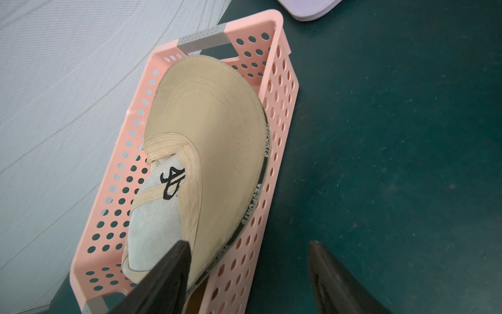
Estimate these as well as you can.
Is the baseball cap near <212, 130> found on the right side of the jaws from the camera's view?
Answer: No
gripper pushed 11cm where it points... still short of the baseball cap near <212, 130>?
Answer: No
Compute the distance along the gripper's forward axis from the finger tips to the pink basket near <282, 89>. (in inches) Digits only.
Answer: 4.2
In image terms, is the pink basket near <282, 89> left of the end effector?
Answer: No
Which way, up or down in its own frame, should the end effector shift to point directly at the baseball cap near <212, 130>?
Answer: up
